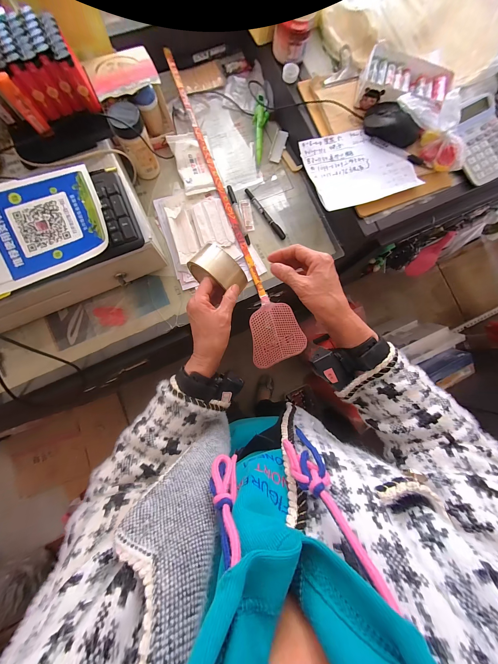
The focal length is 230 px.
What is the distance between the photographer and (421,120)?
0.402 meters

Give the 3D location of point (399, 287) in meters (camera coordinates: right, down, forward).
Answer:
(0.865, -0.257, 1.301)

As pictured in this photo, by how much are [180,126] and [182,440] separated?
66.4cm

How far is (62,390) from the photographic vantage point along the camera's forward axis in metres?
0.540

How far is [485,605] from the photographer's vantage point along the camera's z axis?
139mm

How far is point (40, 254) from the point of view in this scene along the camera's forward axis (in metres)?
0.334

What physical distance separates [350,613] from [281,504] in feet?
0.309

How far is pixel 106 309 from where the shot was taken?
45.4 cm

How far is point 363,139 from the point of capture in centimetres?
44.1

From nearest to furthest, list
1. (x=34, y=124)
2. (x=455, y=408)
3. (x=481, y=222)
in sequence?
1. (x=455, y=408)
2. (x=34, y=124)
3. (x=481, y=222)

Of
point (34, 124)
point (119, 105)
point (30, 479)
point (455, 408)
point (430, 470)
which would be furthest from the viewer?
point (30, 479)

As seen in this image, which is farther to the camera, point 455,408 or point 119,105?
point 119,105

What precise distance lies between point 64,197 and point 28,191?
4.8 centimetres

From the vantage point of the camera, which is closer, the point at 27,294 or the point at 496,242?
the point at 27,294

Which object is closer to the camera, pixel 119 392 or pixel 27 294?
pixel 27 294

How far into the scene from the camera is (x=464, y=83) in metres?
0.472

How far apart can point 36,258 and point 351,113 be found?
2.033ft

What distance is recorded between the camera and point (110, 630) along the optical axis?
0.439ft

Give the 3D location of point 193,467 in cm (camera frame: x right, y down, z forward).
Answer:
(-6.2, 14.9, 25.0)

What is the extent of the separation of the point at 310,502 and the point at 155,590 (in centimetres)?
13.6

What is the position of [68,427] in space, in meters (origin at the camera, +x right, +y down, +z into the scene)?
(-0.950, 0.503, 1.194)

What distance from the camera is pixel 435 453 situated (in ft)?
0.834

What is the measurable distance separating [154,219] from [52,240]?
0.671ft
